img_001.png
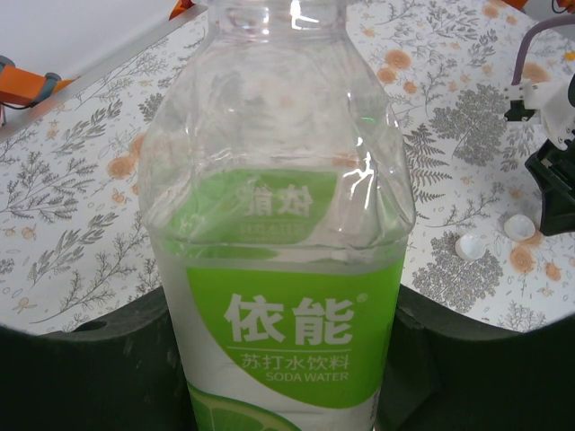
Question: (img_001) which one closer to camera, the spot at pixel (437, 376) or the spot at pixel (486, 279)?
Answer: the spot at pixel (437, 376)

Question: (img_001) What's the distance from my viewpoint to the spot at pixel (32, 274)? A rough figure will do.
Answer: around 0.37 m

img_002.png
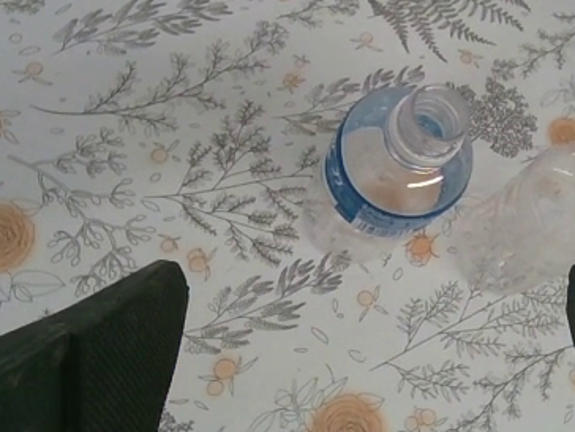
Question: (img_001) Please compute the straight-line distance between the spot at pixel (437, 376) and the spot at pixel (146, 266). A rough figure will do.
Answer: around 0.37 m

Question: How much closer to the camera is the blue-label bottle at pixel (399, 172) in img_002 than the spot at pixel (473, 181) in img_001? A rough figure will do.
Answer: 0.20 m

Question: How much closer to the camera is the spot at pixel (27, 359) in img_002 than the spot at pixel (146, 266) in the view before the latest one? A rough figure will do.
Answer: 0.29 m

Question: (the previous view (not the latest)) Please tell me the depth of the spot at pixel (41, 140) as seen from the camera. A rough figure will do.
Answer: around 0.43 m

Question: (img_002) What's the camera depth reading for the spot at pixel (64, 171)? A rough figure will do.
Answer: around 0.37 m

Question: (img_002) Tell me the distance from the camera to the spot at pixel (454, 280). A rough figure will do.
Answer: around 0.38 m

